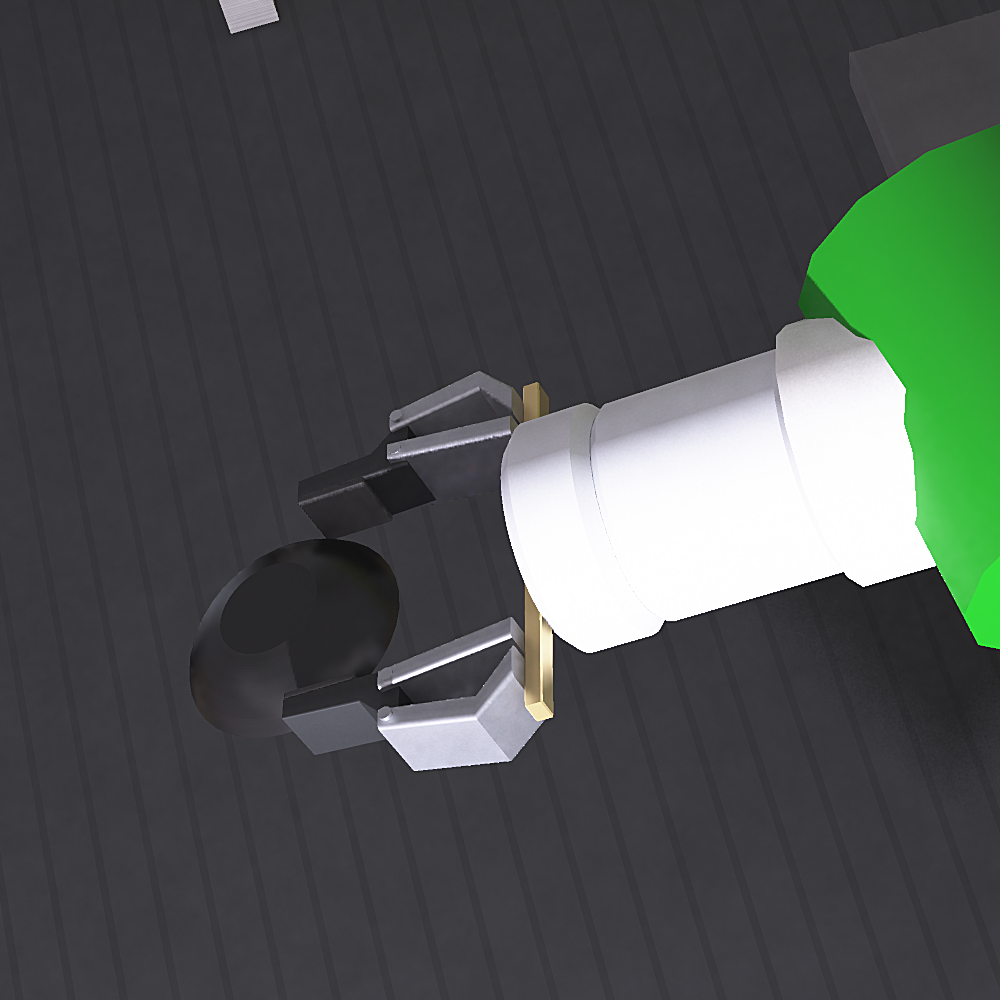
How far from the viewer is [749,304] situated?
207.2 cm

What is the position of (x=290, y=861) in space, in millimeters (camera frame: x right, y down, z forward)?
(-153, 264, 1899)

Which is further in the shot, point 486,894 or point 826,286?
point 486,894

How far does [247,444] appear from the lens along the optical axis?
2.075 metres

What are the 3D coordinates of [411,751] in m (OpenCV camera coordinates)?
(-0.027, 0.077, 0.801)

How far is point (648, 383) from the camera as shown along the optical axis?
6.727 ft

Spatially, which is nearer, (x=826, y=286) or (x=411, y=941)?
(x=826, y=286)

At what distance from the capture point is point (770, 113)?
215.8 cm

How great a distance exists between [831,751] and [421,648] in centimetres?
31.9

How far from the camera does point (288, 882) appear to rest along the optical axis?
1892 mm

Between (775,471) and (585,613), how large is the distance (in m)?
0.076

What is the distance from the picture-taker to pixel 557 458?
2.607 feet

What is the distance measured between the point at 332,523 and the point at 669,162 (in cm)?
131.1

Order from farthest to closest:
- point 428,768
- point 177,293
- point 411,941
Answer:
point 177,293
point 411,941
point 428,768

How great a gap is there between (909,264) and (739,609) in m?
1.206

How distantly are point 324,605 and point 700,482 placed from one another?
0.466ft

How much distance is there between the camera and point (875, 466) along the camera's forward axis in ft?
2.470

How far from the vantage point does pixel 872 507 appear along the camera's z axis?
2.489 ft

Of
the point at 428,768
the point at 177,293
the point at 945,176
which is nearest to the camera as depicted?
the point at 945,176

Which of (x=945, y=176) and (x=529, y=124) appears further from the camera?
(x=529, y=124)

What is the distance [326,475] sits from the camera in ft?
2.883

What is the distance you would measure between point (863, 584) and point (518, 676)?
109mm

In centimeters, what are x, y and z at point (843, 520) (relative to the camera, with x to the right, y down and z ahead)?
(10.1, 0.6, 76.2)
